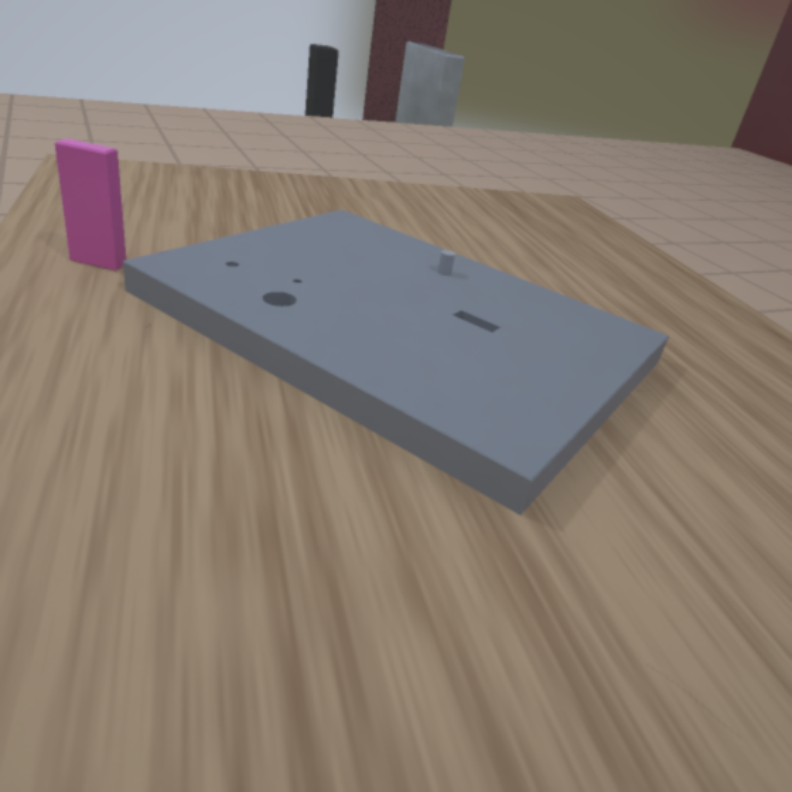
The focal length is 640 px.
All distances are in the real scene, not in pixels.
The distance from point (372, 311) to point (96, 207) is 4.9 inches.
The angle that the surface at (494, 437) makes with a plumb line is 90°.
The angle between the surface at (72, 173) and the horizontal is 90°.
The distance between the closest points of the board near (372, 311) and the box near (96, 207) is 0.7 inches.
